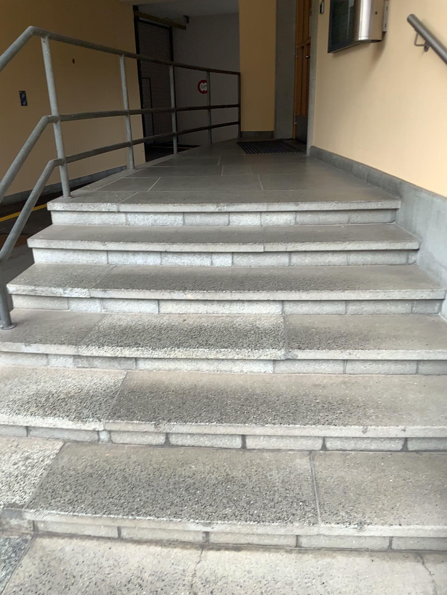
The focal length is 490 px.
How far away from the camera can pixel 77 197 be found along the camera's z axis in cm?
317

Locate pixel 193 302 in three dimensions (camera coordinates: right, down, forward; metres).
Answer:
(-0.14, 0.05, 2.42)

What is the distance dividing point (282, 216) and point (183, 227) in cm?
57

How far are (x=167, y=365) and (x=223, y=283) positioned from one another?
529 mm

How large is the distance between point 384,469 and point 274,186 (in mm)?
1988

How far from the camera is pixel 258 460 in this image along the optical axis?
6.09 ft

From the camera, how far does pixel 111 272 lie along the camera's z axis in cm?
258

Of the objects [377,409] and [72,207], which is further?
[72,207]

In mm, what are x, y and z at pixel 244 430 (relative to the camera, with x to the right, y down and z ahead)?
(83, 528, 1872)

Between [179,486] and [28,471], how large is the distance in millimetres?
574

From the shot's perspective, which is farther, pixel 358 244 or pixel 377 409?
pixel 358 244

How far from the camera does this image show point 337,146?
4039 millimetres

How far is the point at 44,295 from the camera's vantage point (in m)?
2.51

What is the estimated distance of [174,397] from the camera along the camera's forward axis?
2002mm

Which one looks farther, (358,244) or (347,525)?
(358,244)

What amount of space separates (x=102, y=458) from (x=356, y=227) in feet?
5.91

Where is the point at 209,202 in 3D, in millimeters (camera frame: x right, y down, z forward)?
(-77, -524, 2912)

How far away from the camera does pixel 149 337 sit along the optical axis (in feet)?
7.30

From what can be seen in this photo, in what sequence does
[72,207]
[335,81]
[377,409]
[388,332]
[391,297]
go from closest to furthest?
[377,409]
[388,332]
[391,297]
[72,207]
[335,81]

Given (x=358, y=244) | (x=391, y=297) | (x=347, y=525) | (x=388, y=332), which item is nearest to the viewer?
(x=347, y=525)

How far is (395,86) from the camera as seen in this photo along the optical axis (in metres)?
2.85

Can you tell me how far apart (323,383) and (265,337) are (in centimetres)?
32

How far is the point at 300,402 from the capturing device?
196 centimetres
